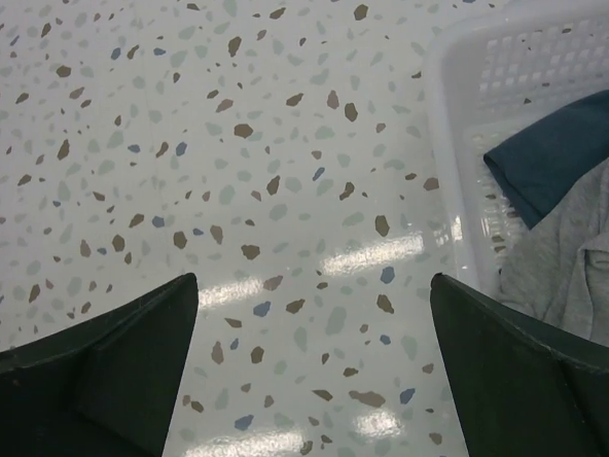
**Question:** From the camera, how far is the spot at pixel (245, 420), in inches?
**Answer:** Maybe 14 inches.

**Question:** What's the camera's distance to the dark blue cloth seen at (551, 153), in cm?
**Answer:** Its depth is about 33 centimeters.

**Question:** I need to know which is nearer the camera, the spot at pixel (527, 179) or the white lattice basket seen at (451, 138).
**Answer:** Going with the white lattice basket seen at (451, 138).

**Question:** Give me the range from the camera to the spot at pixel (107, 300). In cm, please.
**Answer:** About 42 centimeters.

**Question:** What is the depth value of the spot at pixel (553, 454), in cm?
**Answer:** Close to 7 centimeters.

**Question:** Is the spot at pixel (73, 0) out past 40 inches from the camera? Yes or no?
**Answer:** no

